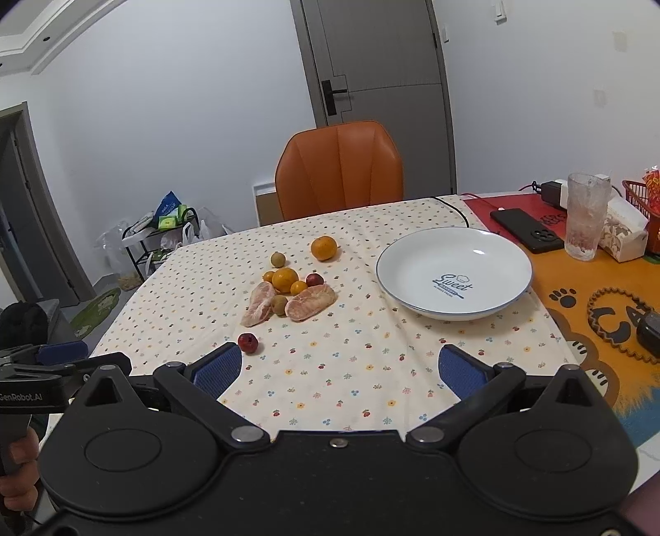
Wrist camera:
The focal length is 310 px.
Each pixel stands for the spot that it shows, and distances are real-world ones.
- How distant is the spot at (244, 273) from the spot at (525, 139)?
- 1189 mm.
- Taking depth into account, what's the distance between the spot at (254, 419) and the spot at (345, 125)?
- 1135 mm.
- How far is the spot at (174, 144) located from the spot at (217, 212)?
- 626 mm.
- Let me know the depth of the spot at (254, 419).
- 281 mm.
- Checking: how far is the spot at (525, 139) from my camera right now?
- 1017 mm.
